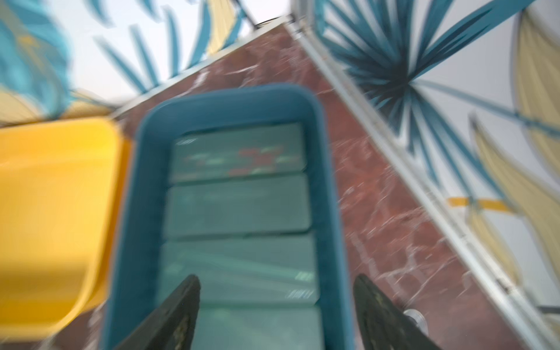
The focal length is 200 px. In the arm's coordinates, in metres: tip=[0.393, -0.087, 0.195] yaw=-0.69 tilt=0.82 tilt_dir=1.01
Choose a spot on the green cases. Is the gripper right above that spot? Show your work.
Green cases: pixel (239, 209)
Where the gripper would land: (292, 263)
Error right in the image ≈ -0.071 m
Error up in the image ≈ 0.063 m
Image right, in the arm's axes = (cos(yaw), sin(yaw)) = (cos(-0.69), sin(-0.69)) = (0.771, -0.637)
Image up, in the arm's axes = (-sin(yaw), cos(yaw)) = (0.637, 0.771)
Move = error right * image right + error up * image up = -0.071 * (0.771, -0.637) + 0.063 * (0.637, 0.771) = (-0.015, 0.094) m
Goal = tip + move = (0.393, -0.087) + (-0.015, 0.094) = (0.378, 0.007) m
Distance to move = sqrt((-0.015)^2 + 0.094^2) = 0.095 m
Lined up (within 0.02 m)? 0.095 >= 0.02, so no
